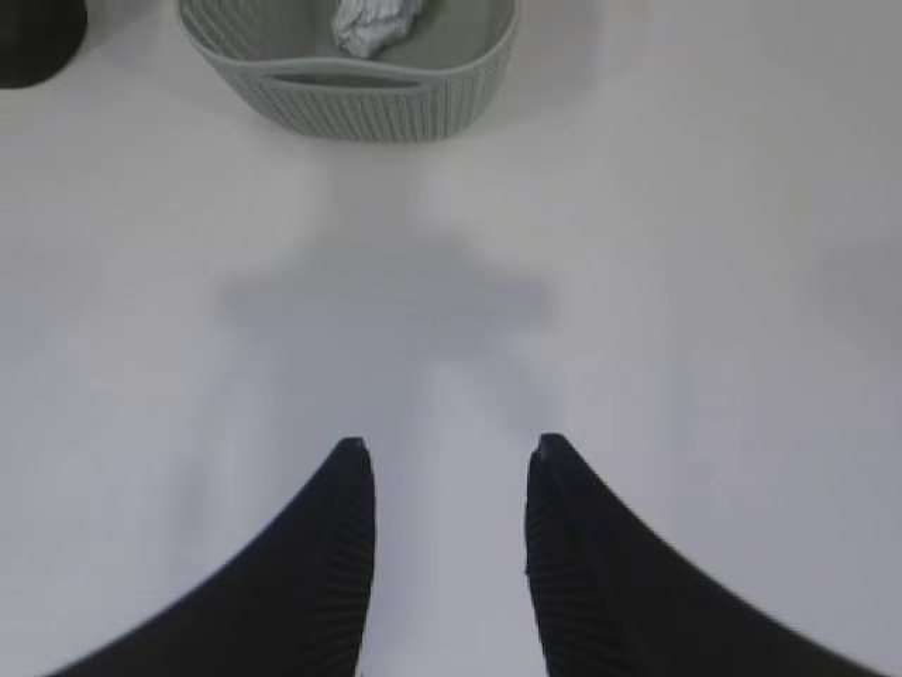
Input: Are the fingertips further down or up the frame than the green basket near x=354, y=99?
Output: The fingertips are further down in the frame.
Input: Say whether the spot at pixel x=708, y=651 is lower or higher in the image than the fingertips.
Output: The spot at pixel x=708, y=651 is lower in the image.
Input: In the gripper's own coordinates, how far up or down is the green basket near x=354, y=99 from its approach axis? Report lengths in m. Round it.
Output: The up/down offset of the green basket near x=354, y=99 from the tool axis, in gripper coordinates, is 0.03 metres up.
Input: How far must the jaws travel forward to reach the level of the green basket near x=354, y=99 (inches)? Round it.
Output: The green basket near x=354, y=99: 9 inches.
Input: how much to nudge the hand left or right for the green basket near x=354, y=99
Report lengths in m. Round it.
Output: For the green basket near x=354, y=99: 0.04 metres to the left.
